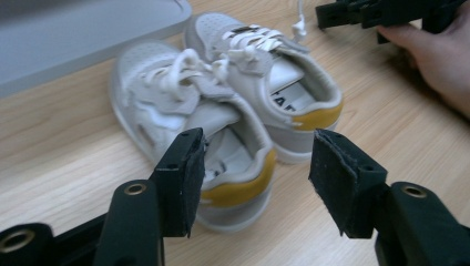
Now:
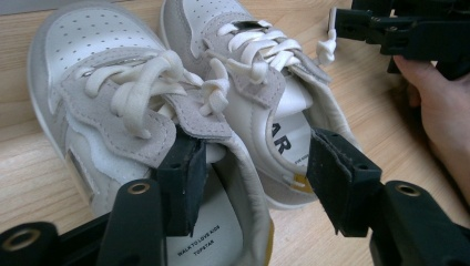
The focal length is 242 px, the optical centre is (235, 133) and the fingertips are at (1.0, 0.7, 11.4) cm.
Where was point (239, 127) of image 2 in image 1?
[246, 94]
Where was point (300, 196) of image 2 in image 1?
[303, 137]
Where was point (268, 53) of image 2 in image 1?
[258, 43]
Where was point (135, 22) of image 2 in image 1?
[168, 47]
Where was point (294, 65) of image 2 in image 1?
[279, 47]
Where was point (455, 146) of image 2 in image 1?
[459, 89]
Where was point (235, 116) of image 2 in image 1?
[243, 89]
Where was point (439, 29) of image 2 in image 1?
out of view
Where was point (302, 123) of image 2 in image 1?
[301, 94]
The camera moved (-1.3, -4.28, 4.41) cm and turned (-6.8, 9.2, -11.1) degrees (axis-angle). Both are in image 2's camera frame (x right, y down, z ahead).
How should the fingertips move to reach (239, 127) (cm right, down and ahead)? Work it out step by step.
Match in image 1: (246, 94)
Lens distortion: small
With the camera's turn undone = (246, 94) rotated by (6.8, -9.2, 11.1) degrees = (217, 63)
Shift in y = 63 - 127 = -64 px
Pixels from centre = 63 - 133 = -70 px
Depth = (focal length * move down - pixels from centre * move ahead) / shift = (242 * (-4.28) - (-70) * 4.41) / (-64) = (-1035.76 - (-308.7)) / (-64) = -727.06 / (-64) = 11.4 cm
Right of the camera = (x - centre x) * depth / focal length = (239 - 235) * 11.4 / 242 = 0.2 cm
Down from the camera = (y - centre y) * depth / focal length = (127 - 133) * 11.4 / 242 = -0.3 cm
From the fingertips = (right, down, depth) - fingertips = (0.2, -0.3, 11.4) - (1.0, 0.7, 11.4) = (-0.8, -1.0, 0.0) cm
Between the fingers? yes
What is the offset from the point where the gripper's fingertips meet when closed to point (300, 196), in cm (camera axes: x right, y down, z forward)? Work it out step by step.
Match in image 1: (303, 137)
Lens distortion: small
With the camera's turn undone = (303, 137) rotated by (6.8, -9.2, 11.1) degrees = (264, 118)
Shift in y = 118 - 196 = -78 px
Pixels from centre = 118 - 133 = -15 px
Depth = (focal length * move down - pixels from centre * move ahead) / shift = (242 * (-4.28) - (-15) * 4.41) / (-78) = (-1035.76 - (-66.15)) / (-78) = -969.61 / (-78) = 12.4 cm
Right of the camera = (x - centre x) * depth / focal length = (300 - 235) * 12.4 / 242 = 3.3 cm
Down from the camera = (y - centre y) * depth / focal length = (196 - 133) * 12.4 / 242 = 3.2 cm
From the fingertips = (right, down, depth) - fingertips = (3.3, 3.2, 12.4) - (1.0, 0.7, 11.4) = (2.3, 2.5, 1.0) cm
Between the fingers? no
